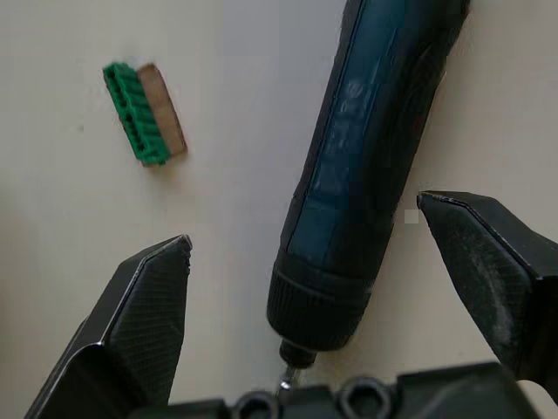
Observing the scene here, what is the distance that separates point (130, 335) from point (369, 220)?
7.5 centimetres

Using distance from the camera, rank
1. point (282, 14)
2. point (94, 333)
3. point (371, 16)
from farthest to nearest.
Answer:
1. point (282, 14)
2. point (371, 16)
3. point (94, 333)

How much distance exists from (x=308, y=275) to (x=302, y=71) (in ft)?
0.27

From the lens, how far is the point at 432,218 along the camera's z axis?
0.10 metres

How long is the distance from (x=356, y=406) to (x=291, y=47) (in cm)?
12.8

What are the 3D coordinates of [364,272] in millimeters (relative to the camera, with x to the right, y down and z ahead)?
(27, 22, 114)

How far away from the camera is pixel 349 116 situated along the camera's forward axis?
10.9 centimetres

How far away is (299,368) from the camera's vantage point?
0.417 feet

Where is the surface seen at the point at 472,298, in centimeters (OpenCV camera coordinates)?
(4.4, 2.1, 7.7)

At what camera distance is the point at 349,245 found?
11.0 cm

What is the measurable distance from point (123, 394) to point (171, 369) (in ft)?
0.04

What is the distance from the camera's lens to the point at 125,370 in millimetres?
63

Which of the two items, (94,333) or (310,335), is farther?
(310,335)

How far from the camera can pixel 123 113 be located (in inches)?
5.46

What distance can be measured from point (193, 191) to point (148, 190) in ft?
0.07

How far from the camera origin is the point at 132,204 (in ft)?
0.53

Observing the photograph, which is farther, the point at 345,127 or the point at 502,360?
the point at 345,127

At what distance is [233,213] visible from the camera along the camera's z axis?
0.15m

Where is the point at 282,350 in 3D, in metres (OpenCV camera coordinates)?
(0.001, 0.053, 0.127)

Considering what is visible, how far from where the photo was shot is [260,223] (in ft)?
0.48

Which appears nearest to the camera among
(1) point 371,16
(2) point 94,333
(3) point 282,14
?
(2) point 94,333

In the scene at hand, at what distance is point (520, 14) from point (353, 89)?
6.8cm

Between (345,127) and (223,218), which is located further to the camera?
(223,218)
